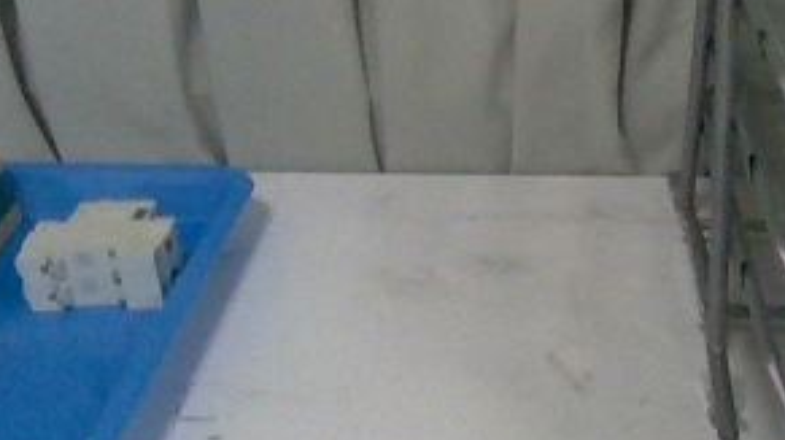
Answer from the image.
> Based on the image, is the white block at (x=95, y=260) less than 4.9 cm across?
nope
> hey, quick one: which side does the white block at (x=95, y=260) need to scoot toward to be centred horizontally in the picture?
right
